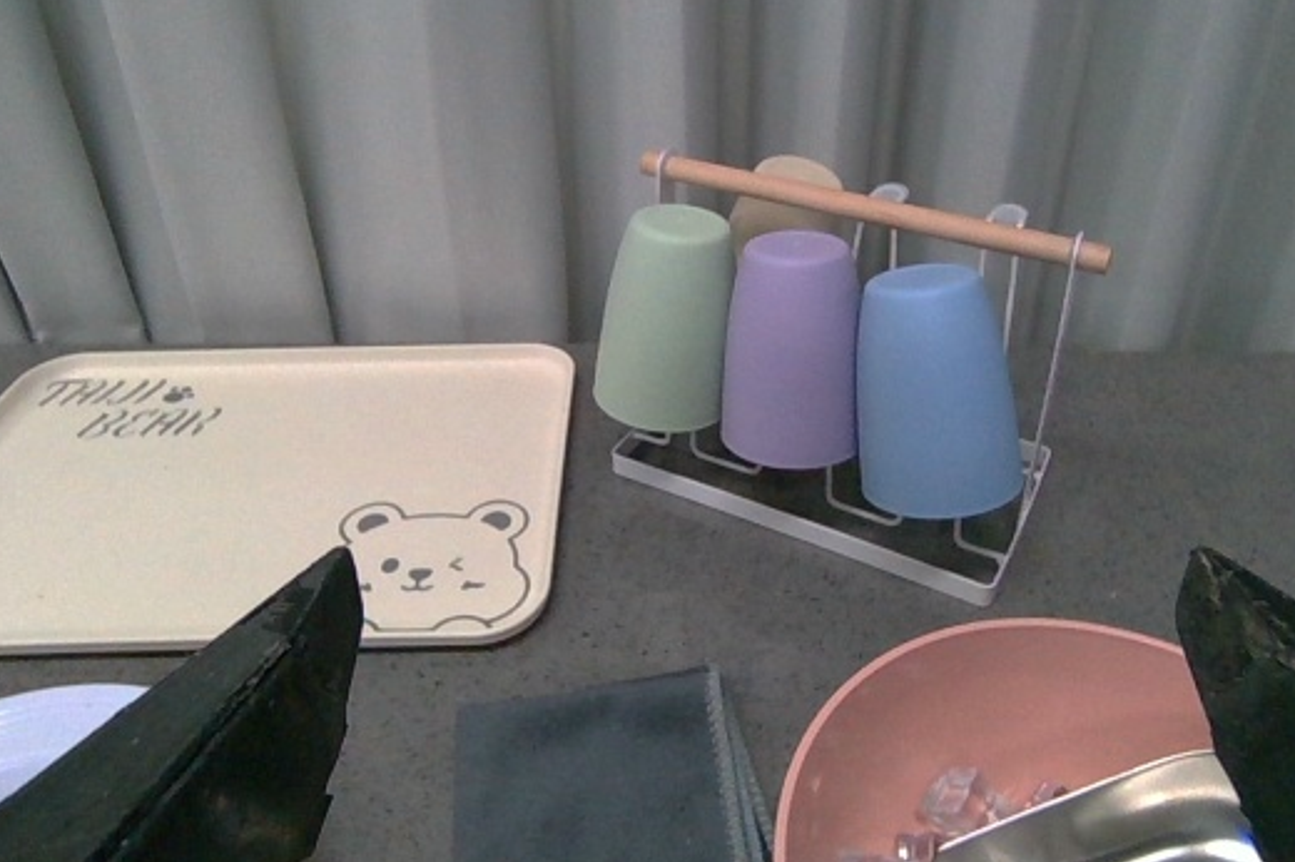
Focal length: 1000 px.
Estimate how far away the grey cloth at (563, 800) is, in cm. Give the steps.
Real size: about 12.6 cm
Edge pixels: (454, 800), (763, 800)
Apparent size = 763 - 454 = 309 px
Depth = focal length * real size / apparent size = 1000 * 12.6 / 309 = 40.8 cm
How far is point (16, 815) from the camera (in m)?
0.065
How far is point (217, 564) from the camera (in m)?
0.537
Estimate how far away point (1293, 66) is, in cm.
65.4
